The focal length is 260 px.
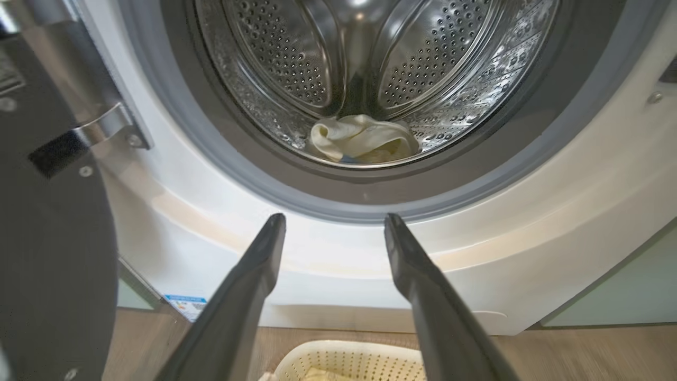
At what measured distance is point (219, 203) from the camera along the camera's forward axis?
0.842 feet

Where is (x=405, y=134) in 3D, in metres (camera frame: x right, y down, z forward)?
(0.099, -0.073, 0.374)

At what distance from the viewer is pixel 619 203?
0.693 ft

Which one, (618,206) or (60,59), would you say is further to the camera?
(618,206)

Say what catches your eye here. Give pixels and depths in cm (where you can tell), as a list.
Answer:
- shiny perforated steel drum (286, 58)
- washing machine (502, 254): 27.2 cm

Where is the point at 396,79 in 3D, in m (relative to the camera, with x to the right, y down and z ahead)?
(0.116, -0.205, 0.501)

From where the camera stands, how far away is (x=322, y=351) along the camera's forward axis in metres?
0.363

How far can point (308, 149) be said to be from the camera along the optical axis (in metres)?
0.326

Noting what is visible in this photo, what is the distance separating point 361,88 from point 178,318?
58.9cm

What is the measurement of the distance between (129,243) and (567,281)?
519 mm

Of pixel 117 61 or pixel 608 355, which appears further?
pixel 608 355

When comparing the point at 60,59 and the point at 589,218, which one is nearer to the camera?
the point at 60,59

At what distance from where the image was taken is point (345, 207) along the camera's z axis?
10.20 inches

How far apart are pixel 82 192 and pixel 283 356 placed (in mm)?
285

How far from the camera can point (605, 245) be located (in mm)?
254

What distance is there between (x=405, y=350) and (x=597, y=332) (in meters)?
0.448

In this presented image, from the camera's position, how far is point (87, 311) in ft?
0.599

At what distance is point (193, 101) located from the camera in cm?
18.2
